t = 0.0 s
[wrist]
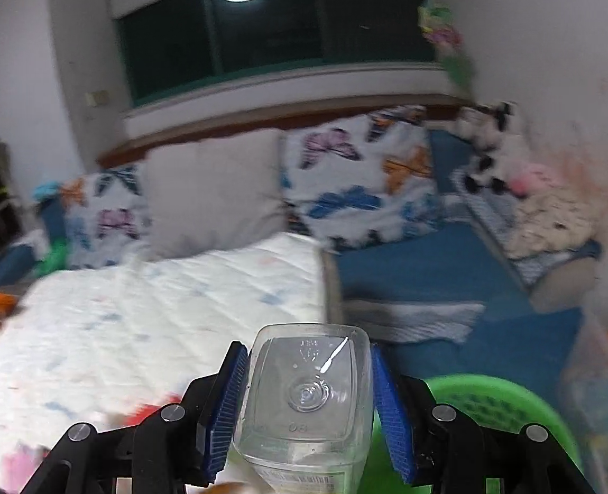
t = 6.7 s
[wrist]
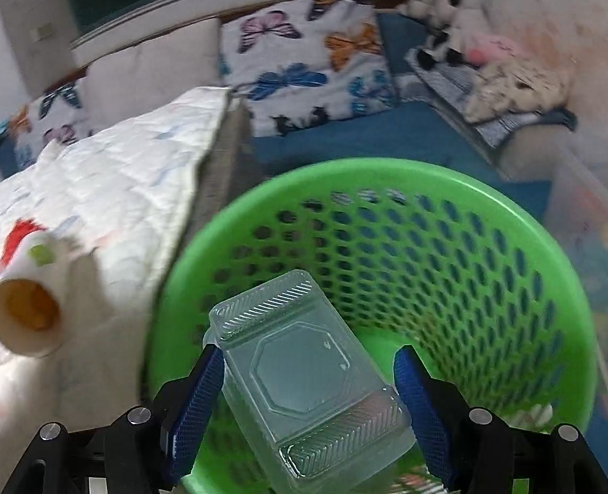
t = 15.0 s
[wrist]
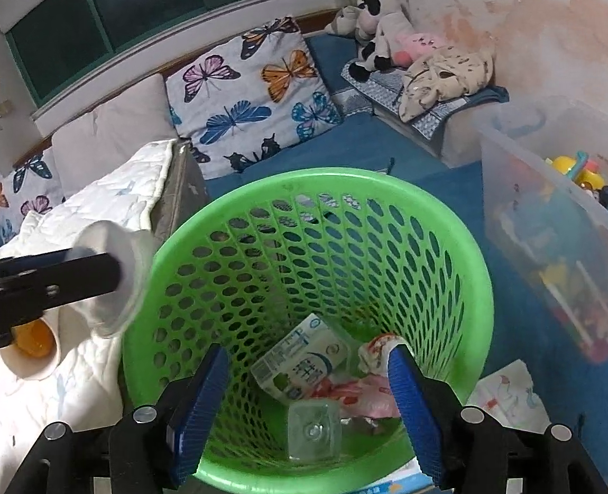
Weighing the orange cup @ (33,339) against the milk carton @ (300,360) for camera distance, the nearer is the orange cup.
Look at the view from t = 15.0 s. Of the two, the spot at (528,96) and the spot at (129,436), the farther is the spot at (528,96).
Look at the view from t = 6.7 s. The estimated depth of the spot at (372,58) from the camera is 98.8 centimetres.
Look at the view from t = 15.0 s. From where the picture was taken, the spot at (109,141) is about 104.7 centimetres away.
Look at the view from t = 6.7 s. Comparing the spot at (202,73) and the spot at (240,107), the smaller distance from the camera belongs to the spot at (240,107).
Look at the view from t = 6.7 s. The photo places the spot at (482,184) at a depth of 22.0 centimetres.
